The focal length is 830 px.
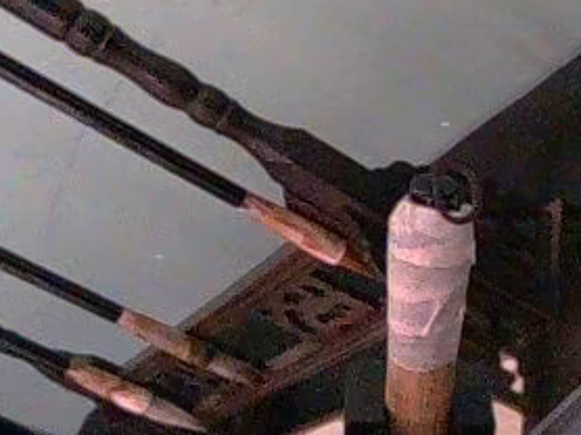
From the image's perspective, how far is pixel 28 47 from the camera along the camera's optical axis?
1.669 feet

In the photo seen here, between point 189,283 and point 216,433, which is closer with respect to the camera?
point 216,433

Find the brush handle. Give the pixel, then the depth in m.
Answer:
[419, 335], 0.141 m

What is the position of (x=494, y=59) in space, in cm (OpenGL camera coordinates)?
(10.8, 8.3, -42.2)

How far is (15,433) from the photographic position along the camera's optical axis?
3.695 ft

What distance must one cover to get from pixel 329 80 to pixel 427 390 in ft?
1.113

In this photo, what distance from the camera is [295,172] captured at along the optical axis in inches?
10.15

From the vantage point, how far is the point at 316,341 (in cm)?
36.0

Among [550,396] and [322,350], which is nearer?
[550,396]

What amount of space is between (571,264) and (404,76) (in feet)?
0.584

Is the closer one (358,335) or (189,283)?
(358,335)

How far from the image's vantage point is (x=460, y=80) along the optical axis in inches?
17.35

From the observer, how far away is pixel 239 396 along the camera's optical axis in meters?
0.427

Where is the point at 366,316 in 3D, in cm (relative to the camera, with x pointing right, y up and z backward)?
(3.1, -3.9, -33.2)

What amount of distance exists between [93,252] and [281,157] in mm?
474

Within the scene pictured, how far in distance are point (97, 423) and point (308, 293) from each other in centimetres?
68.6

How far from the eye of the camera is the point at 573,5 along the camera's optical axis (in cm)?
38.0

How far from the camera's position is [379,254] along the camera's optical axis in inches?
10.48
